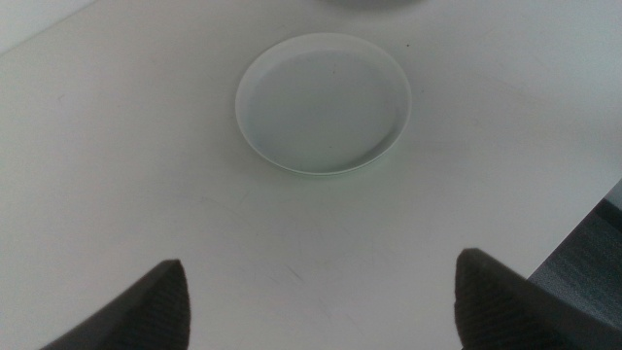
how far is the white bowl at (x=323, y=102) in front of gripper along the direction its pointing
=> Around 39.5 centimeters
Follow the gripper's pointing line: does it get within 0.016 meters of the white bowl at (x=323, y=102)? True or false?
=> False
